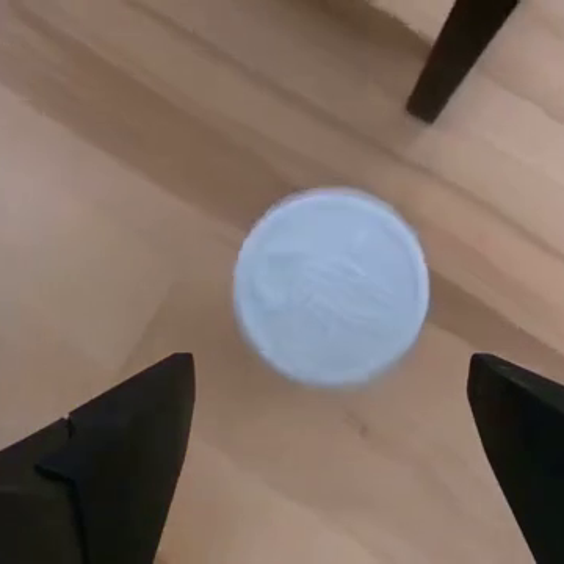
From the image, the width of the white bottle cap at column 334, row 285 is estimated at 1.5 inches.
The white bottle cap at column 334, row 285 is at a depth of 3.8 inches.
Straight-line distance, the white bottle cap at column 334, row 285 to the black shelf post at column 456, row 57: 3.2 inches.
